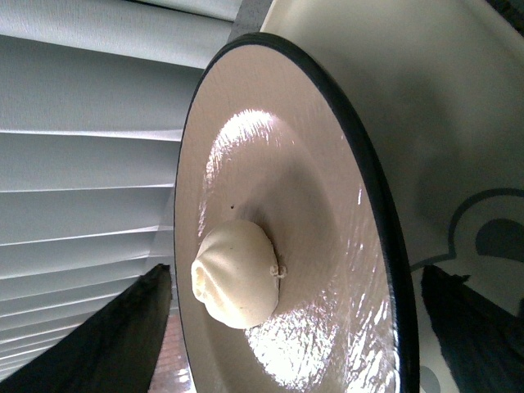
does the beige plate @ (x=268, y=159) fall within 10 centimetres of gripper tips
Format: JSON
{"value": true}
